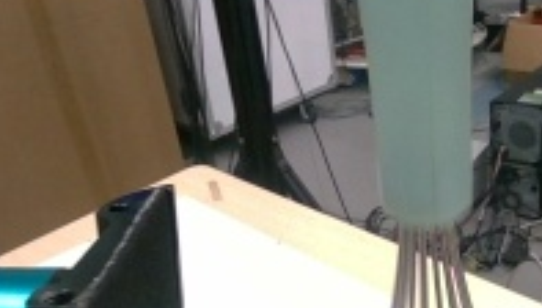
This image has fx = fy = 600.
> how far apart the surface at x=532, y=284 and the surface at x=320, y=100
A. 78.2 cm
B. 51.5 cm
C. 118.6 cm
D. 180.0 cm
D
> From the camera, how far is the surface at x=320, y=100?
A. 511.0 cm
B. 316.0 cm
B
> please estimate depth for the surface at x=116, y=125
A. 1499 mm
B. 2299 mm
B
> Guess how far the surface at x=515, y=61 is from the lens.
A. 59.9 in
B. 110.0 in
B
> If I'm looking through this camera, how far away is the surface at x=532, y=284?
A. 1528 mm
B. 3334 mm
A
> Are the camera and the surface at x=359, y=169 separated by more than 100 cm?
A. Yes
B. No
A
